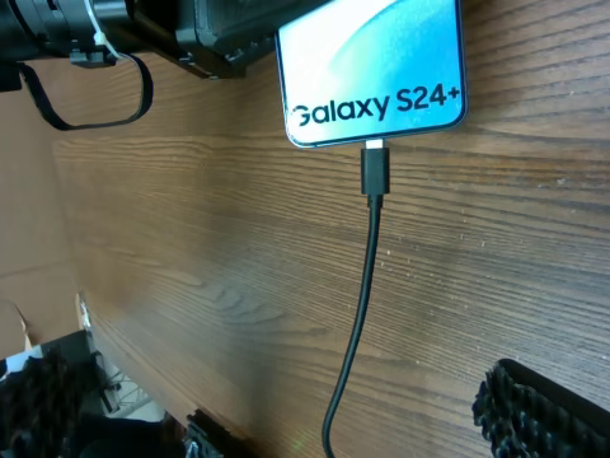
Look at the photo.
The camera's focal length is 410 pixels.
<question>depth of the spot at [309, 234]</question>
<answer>About 33.5 cm from the camera.</answer>
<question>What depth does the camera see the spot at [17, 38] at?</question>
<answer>Its depth is about 18.0 cm.</answer>
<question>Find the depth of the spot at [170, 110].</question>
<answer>It's roughly 43.0 cm from the lens.</answer>
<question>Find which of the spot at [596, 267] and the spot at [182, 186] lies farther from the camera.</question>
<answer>The spot at [182, 186] is more distant.</answer>
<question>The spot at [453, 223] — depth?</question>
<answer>The camera is 25.1 cm from the spot at [453, 223].</answer>
